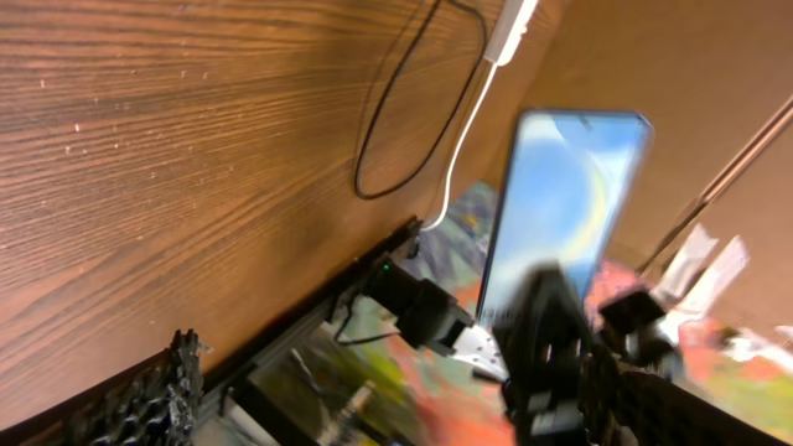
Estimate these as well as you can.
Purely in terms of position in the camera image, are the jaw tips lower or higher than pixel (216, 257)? Lower.
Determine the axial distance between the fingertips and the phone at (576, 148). Approximately 0.148 m.
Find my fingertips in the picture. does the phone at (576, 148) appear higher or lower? Higher.
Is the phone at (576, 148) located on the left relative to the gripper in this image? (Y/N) N.
